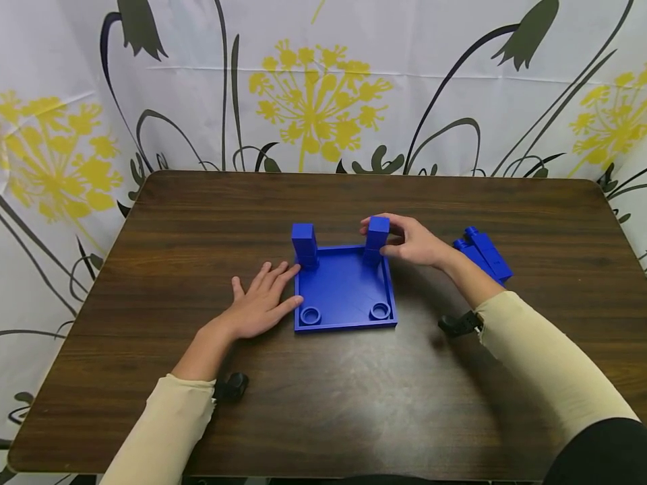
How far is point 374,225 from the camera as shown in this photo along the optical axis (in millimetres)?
498

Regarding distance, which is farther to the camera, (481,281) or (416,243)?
(416,243)

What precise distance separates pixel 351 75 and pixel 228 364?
0.57m

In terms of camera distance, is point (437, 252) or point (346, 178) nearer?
point (437, 252)

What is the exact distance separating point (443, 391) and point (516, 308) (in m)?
0.20

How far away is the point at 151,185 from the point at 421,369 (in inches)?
27.42

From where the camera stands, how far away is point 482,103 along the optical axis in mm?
597

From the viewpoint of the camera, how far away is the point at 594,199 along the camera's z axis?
2.226 feet

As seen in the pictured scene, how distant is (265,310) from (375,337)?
7.29 inches

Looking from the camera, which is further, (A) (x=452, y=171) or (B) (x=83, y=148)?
(A) (x=452, y=171)

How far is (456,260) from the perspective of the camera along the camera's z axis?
441 mm

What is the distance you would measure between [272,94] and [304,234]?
320 millimetres

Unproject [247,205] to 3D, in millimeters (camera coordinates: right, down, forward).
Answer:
(-161, -88, 721)

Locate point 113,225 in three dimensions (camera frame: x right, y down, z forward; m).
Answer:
(-0.409, -0.037, 0.688)

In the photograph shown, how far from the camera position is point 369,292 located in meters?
0.57

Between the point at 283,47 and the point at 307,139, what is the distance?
0.611 feet

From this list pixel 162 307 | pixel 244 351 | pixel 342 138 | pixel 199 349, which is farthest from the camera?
pixel 342 138

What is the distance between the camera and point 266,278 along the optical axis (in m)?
0.57

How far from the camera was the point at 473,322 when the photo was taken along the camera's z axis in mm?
430

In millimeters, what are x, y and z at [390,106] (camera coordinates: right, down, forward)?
(126, -286, 615)

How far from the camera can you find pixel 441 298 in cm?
56.8

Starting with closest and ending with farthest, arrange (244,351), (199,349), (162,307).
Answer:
(199,349), (244,351), (162,307)

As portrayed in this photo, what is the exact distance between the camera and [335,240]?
0.67 meters
